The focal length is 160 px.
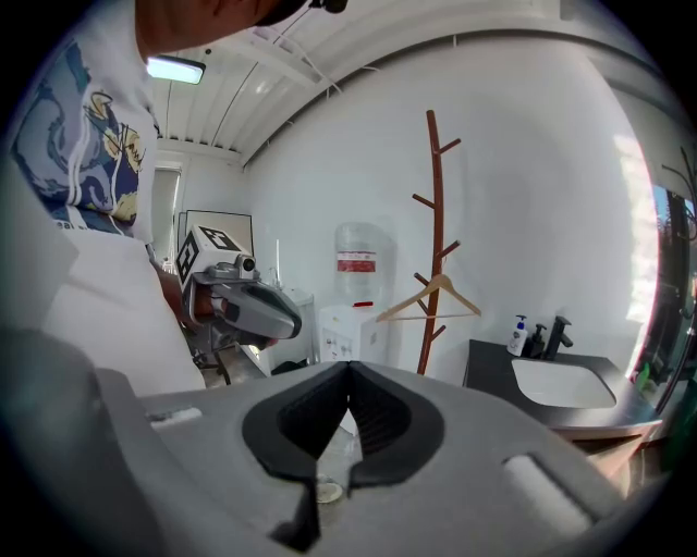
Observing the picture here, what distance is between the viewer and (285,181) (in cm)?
151.7

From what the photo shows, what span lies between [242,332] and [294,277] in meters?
1.402

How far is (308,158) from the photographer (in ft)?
4.153

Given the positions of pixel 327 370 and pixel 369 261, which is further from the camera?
pixel 369 261

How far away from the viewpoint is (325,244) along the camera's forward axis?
1.223 metres

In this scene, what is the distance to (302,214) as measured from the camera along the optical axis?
4.490 ft

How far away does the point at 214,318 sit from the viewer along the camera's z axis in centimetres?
16.5

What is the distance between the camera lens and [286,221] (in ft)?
5.028

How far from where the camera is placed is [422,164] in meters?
0.736

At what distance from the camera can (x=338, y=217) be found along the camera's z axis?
1.117 metres

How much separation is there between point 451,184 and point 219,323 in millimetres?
972

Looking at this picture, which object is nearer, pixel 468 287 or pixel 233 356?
pixel 468 287

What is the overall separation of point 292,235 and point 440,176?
133.8cm

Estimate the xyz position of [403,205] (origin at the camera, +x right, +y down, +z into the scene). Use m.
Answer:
(0.283, -0.409, 0.831)

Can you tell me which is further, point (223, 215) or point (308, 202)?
point (223, 215)

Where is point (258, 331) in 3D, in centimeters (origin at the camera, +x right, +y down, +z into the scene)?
(-9.2, 5.1, 14.7)

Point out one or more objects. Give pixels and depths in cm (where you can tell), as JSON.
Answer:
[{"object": "white water dispenser", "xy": [351, 332]}, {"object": "reddish-brown branching wooden coat rack", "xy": [438, 218], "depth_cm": 49.9}, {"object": "pale wooden clothes hanger", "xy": [431, 300]}]

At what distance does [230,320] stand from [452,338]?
2.985 feet
